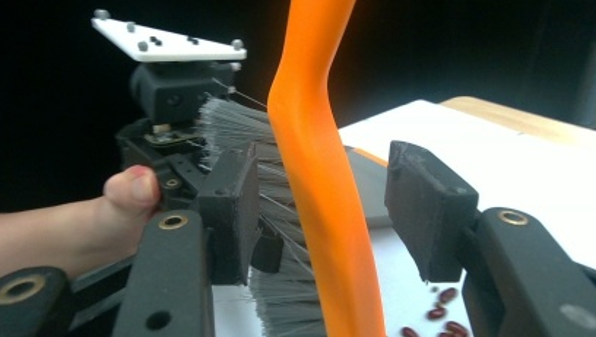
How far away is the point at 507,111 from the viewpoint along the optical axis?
52.5cm

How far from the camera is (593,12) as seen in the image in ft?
3.48

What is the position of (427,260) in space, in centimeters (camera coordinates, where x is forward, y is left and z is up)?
(8.1, -3.3, -2.4)

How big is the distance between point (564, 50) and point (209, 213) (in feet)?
4.98

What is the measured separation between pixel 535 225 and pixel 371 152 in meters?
0.41

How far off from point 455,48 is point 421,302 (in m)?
1.34

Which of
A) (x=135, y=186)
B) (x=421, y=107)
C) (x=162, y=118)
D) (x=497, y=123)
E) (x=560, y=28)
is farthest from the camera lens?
(x=560, y=28)

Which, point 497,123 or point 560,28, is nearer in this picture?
point 497,123

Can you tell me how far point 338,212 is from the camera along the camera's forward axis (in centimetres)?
8.4

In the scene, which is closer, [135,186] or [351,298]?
[351,298]

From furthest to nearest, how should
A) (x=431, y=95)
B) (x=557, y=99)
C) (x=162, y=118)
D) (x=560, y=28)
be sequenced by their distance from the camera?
(x=431, y=95)
(x=557, y=99)
(x=560, y=28)
(x=162, y=118)

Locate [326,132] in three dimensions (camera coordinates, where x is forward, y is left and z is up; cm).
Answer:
(8.4, -0.8, 1.0)

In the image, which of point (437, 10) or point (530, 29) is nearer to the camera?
point (530, 29)

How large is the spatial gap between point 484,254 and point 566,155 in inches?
16.71

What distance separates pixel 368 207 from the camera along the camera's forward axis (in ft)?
1.19

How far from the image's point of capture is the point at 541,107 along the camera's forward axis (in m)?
1.25

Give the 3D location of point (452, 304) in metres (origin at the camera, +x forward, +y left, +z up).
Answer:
(0.248, -0.122, -0.108)

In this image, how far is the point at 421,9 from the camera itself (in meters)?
1.30

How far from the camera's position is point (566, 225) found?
29.1 centimetres

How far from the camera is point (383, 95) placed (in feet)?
4.54

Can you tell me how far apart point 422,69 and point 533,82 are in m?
0.42

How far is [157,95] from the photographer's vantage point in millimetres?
177

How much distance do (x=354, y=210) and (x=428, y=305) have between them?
211mm
